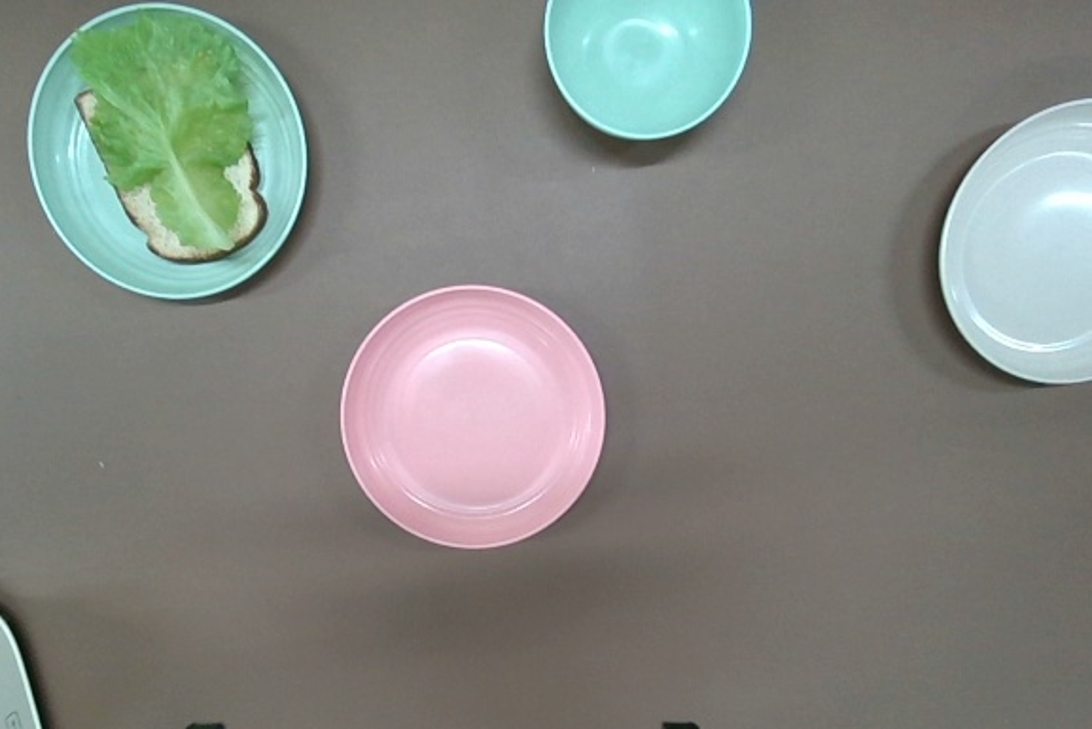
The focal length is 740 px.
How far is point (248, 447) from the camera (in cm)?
58.1
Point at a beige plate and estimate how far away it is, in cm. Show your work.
Position in the image: (1032, 245)
Edge pixels: (1015, 125), (1015, 375)
Size in pixels = 375 - 125 = 250 px
Real size ≈ 17.4 cm
Depth = focal length × real size / size in pixels = 740 × 17.4 / 250 = 51.5 cm
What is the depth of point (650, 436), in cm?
57.2
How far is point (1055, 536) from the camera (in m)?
0.576
